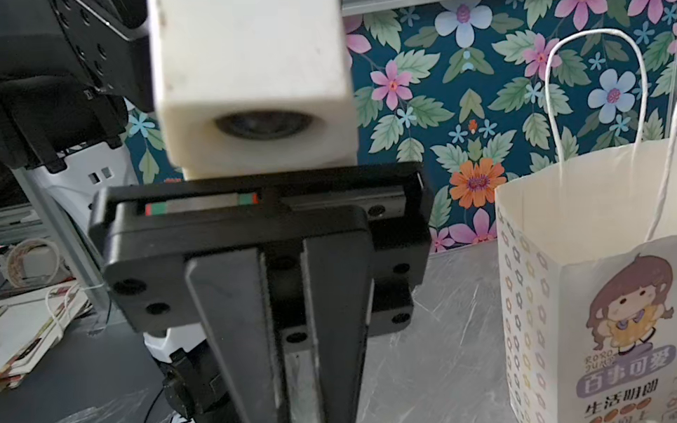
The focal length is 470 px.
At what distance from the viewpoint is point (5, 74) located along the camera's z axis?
1.225ft

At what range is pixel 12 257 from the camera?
3.349 ft

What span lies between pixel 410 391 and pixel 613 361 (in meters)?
0.281

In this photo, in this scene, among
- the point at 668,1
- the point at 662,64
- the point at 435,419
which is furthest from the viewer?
the point at 662,64

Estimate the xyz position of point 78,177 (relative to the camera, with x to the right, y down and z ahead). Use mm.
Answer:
(-211, -26, 461)

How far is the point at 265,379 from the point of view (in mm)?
129

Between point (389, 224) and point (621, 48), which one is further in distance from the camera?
point (621, 48)

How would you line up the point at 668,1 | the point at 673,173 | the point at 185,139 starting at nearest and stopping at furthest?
the point at 185,139 → the point at 673,173 → the point at 668,1

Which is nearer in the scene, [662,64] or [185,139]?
[185,139]

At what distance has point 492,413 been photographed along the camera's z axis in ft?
1.661

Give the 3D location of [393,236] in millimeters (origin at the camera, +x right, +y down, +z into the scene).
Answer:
(22, 8, 172)

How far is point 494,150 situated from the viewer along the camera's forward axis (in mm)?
785

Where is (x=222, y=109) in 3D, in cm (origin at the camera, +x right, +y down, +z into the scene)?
(-1.7, -1.5, 8.1)

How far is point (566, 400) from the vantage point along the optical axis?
0.348 m

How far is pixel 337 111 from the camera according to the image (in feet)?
0.281

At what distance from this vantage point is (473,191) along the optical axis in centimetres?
81.9

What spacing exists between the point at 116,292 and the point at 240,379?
50mm

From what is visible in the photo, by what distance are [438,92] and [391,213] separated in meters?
0.621

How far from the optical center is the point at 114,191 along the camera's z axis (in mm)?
156

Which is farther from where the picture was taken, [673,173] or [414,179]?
[673,173]

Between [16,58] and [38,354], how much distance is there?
58.5cm

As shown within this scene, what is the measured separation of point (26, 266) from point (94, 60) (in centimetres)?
91.3
